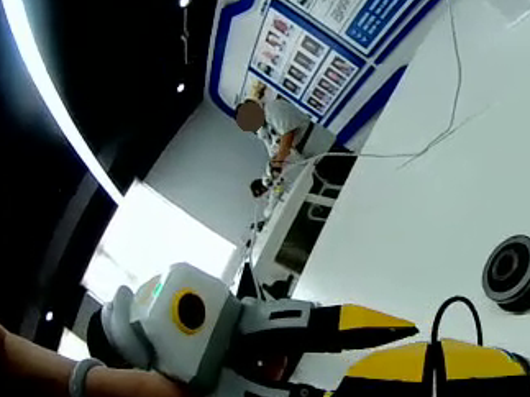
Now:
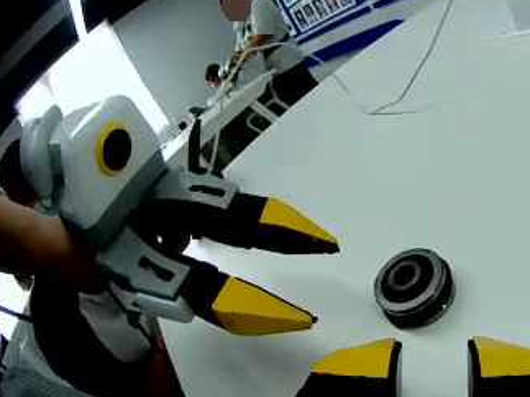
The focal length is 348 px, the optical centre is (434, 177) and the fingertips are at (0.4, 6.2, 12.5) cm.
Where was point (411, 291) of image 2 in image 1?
[514, 276]
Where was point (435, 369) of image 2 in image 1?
out of view
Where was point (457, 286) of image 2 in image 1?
out of view
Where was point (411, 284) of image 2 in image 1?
[512, 270]
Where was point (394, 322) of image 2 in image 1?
[508, 309]
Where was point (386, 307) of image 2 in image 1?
[497, 298]
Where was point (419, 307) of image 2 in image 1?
[525, 288]
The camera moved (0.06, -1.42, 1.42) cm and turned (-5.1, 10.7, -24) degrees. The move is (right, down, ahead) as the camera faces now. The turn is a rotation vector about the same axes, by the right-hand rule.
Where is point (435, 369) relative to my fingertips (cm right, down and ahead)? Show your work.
In image 1: out of view, so can't triangulate
Estimated depth ≈ 15.0 cm
Right of the camera ≈ 0.0 cm
Down from the camera ≈ 9.3 cm
From the fingertips = (right, down, depth) − fingertips = (0.0, 9.3, 15.0) − (0.4, 6.2, 12.5) = (-0.4, 3.1, 2.5) cm
Between the fingers? no
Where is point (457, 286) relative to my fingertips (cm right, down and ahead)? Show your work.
In image 1: out of view, so can't triangulate
Estimated depth ≈ 18.5 cm
Right of the camera ≈ 1.3 cm
Down from the camera ≈ 6.0 cm
From the fingertips = (right, down, depth) − fingertips = (1.3, 6.0, 18.5) − (0.4, 6.2, 12.5) = (0.9, -0.2, 6.0) cm
Between the fingers? no
